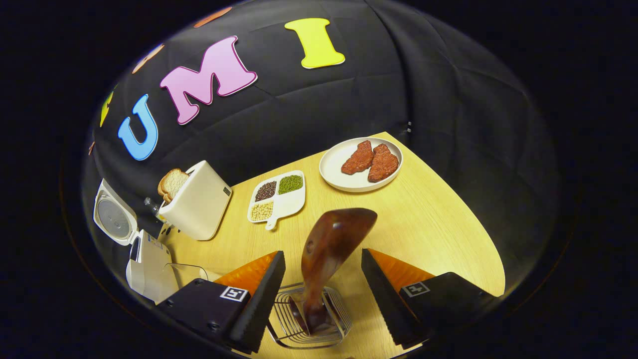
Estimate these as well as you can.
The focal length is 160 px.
> Which is closest to the camera between the plate @ (331, 174) and point (239, 188)?
plate @ (331, 174)
> Which is closer to where the photo was taken from, point (393, 156) or point (215, 121)?
point (393, 156)
> Is point (332, 99) at a shallower depth than point (259, 199)? True or false?
False
> Guess how far point (417, 222) is from the lens. (Unit: centimeters) Digits only.
21.2
> how far is it point (417, 222) to the plate @ (331, 174)
(Unit: centimeters) Digits only.
21.3
> I want to know how far point (201, 255) is from the camera. (Unit: centimeters) Digits only.
30.5
> How distant is point (201, 255) from point (259, 199)? (Unit: centimeters) Digits only.
26.2
> what is distance between point (215, 121) and point (332, 99)
(Unit: centimeters) Digits only.
42.6
